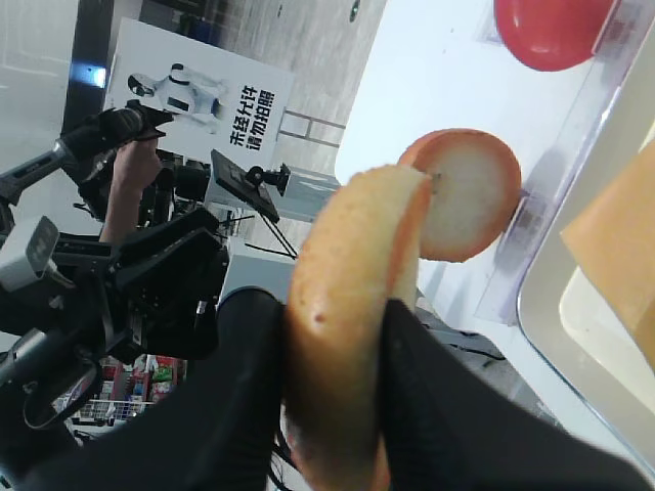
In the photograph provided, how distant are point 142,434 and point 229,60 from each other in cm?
315.9

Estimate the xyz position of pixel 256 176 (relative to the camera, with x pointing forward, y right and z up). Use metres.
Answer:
(1.348, -0.200, 0.143)

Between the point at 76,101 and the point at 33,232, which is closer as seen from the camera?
the point at 33,232

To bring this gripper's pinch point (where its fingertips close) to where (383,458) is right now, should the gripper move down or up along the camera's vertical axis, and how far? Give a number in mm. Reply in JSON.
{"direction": "down", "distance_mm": 24}

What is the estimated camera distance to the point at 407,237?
0.118 metres

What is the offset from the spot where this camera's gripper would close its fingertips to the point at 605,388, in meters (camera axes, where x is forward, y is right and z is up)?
(0.140, 0.144, -0.058)

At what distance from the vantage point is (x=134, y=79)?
9.533 feet

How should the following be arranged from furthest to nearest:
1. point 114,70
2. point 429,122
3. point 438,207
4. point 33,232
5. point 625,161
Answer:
point 114,70 > point 429,122 > point 33,232 > point 438,207 > point 625,161

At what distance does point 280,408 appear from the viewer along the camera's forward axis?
0.112 meters

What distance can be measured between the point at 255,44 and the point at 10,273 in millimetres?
6800

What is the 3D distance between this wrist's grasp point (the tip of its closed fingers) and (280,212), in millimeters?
1259

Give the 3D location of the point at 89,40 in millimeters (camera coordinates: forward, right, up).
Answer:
(5422, -2590, 2035)

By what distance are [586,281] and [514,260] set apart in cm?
6.3

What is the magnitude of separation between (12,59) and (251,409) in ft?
20.635

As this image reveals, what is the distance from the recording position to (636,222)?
0.213 m

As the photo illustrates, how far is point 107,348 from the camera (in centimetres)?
34.5

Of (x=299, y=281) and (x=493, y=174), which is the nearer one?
(x=299, y=281)

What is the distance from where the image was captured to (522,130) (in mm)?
378

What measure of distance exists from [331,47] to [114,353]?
163.54 inches

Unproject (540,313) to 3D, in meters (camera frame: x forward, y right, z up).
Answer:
(0.311, 0.130, -0.052)

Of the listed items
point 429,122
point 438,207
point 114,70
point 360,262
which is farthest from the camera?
point 114,70

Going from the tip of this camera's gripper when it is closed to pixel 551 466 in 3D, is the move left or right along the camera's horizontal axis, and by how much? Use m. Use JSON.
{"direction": "right", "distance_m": 0.025}

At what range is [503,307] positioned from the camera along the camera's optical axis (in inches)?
14.06

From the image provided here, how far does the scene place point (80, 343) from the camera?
38.2 centimetres

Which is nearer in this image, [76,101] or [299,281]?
[299,281]

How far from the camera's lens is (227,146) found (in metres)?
3.187

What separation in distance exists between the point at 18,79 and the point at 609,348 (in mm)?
6215
